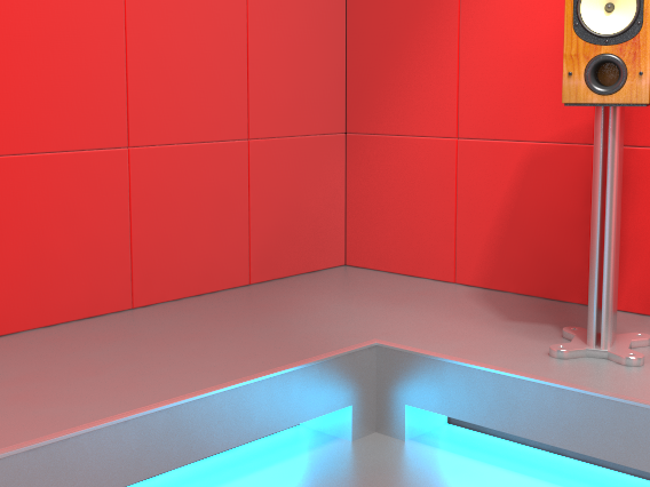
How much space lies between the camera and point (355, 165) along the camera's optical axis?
3.76 meters

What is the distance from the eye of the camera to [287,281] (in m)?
3.55

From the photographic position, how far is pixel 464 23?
3364 millimetres

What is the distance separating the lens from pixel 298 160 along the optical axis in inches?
142

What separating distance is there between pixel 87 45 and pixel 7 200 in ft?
1.67

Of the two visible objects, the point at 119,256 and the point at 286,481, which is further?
the point at 119,256

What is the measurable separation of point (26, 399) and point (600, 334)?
4.79 feet

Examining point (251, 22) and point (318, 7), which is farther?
point (318, 7)

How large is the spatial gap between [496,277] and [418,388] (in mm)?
848

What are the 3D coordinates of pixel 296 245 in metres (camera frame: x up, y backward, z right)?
(-0.01, -3.64, -0.10)

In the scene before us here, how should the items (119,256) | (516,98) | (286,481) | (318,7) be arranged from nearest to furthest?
(286,481) < (119,256) < (516,98) < (318,7)

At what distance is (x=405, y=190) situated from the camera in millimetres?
3615

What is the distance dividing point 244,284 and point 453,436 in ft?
3.33

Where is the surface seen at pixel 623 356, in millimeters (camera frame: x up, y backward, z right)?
(-278, -2545, 735)

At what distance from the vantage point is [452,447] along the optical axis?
8.78 ft

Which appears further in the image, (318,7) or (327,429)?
(318,7)

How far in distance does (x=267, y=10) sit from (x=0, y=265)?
4.17ft

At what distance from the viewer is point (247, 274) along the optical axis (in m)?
3.48

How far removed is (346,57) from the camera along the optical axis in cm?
374

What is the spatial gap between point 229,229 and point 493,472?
50.9 inches

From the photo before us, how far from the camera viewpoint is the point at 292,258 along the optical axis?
3.63 metres

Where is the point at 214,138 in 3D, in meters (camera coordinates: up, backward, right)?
(0.34, -3.29, -0.36)

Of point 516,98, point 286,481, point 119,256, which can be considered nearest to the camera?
point 286,481
